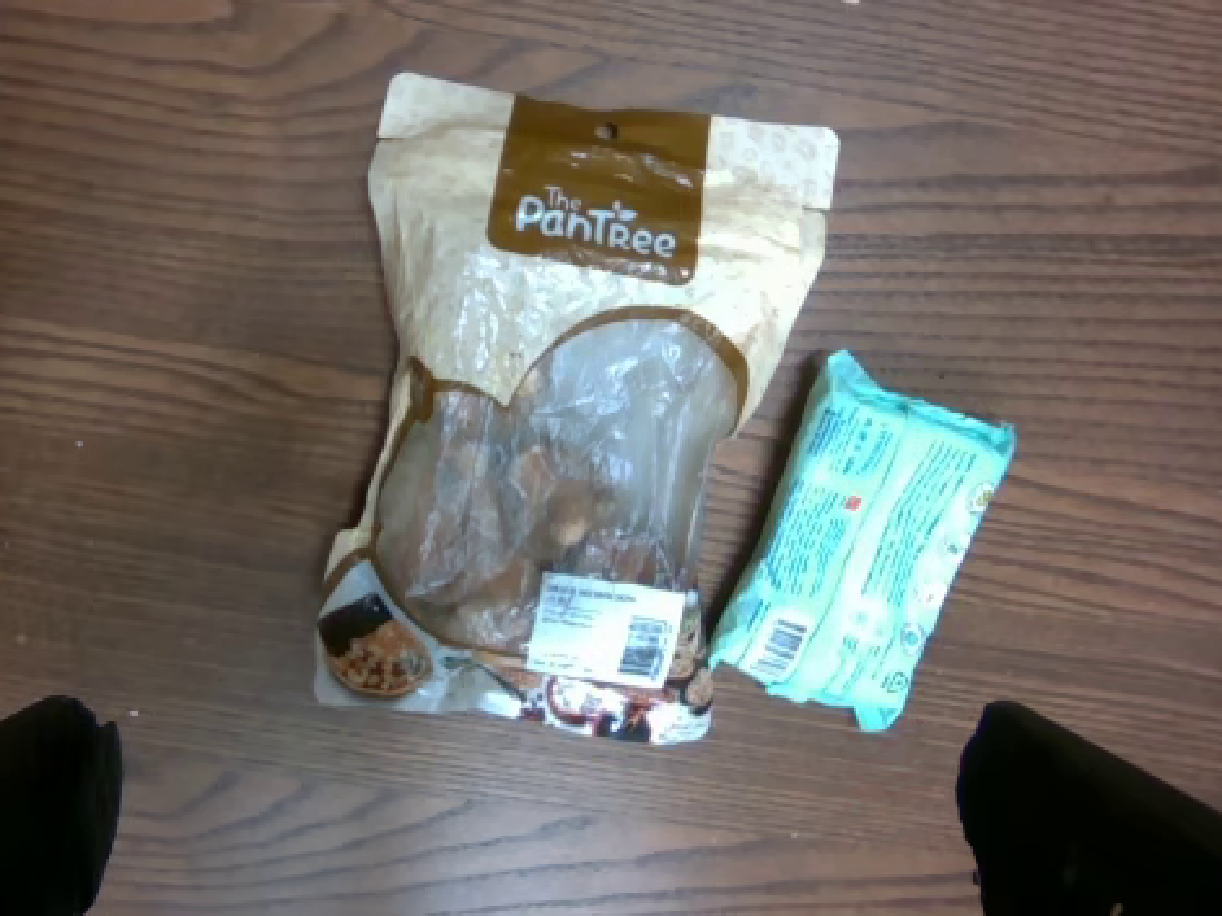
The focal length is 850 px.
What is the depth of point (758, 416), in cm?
31.8
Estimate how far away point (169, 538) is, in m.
0.317
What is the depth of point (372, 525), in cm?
29.5
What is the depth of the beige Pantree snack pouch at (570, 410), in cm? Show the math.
Physical span ≈ 21.6 cm
Edges: (530, 717), (610, 112)
Span in pixels = √((610 - 530)² + (717 - 112)²) = 610 px
Distance from the camera = focal length · physical span / span in pixels = 850 · 21.6 / 610 = 30.1 cm
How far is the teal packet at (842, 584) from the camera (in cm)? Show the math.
Physical span ≈ 11.8 cm
Edges: (793, 700), (922, 400)
Span in pixels = √((922 - 793)² + (700 - 400)²) = 327 px
Distance from the camera = focal length · physical span / span in pixels = 850 · 11.8 / 327 = 30.7 cm
